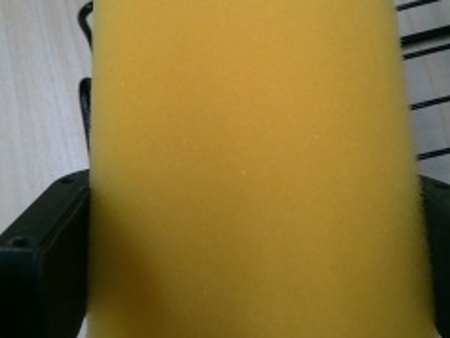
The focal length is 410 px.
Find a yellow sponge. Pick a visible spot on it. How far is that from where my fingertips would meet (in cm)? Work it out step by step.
Where the fingertips would meet: at (238, 187), depth ≈ 11.2 cm
Yellow sponge: at (251, 164), depth ≈ 8.0 cm
Forward = object depth - fingertip depth = 8.0 - 11.2 = -3.2 cm
Right of the fingertips ≈ 0.0 cm
Down from the fingertips ≈ -0.6 cm
Straight-line distance = √(forward² + right² + down²) = √((-3.2)² + 0.0² + (-0.6)²) = 3.3 cm
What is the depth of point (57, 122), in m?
0.193
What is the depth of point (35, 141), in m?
0.193
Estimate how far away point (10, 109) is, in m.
0.197
